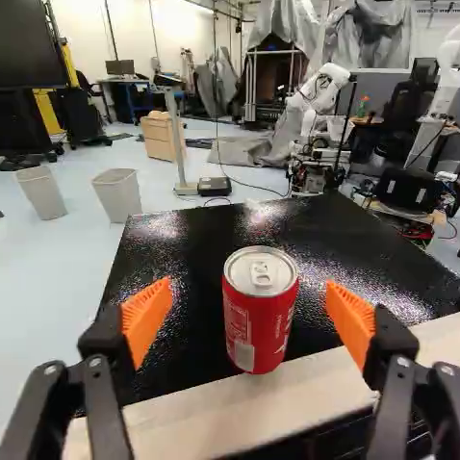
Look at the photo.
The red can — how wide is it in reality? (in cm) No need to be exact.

about 5 cm

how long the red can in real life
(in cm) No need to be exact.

about 11 cm

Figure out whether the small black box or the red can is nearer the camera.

the red can

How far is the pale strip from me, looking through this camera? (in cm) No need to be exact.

about 18 cm

